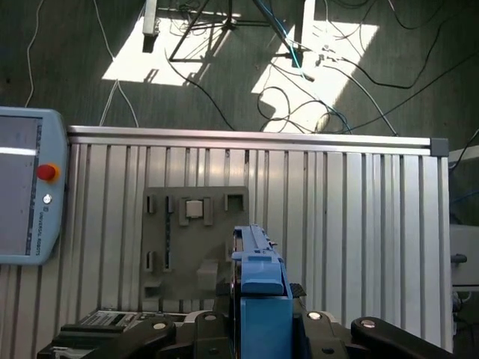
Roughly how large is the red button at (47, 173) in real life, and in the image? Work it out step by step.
Physical span ≈ 3.5 cm
Opposite edges: (45, 181), (52, 163)
Span in pixels = √((52 - 45)² + (181 - 163)²) = 19 px
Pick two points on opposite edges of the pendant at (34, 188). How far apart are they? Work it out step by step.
Physical span ≈ 29.5 cm
Opposite edges: (34, 108), (34, 264)
Span in pixels = 264 - 108 = 156 px
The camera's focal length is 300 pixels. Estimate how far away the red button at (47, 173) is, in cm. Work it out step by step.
Distance = focal length × physical span / span in pixels = 300 × 3.5 / 19 = 55.3 cm
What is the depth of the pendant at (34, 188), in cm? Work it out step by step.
Distance = focal length × physical span / span in pixels = 300 × 29.5 / 156 = 56.7 cm
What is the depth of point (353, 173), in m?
0.606
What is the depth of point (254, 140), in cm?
60.6
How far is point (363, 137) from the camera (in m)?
0.609
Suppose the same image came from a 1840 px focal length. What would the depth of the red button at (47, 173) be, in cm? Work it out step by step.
Distance = focal length × physical span / span in pixels = 1840 × 3.5 / 19 = 338.9 cm
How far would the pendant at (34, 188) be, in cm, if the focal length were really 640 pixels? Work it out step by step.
Distance = focal length × physical span / span in pixels = 640 × 29.5 / 156 = 121.0 cm
